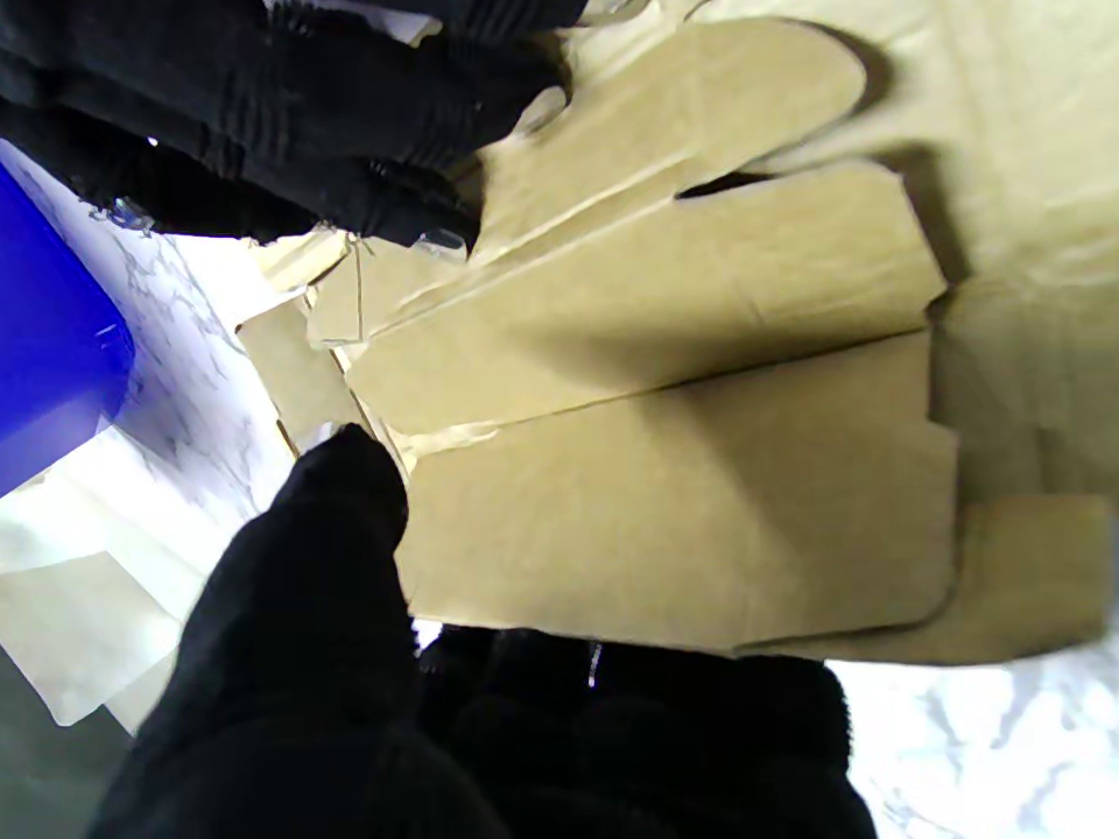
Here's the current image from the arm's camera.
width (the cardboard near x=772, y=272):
0.035m
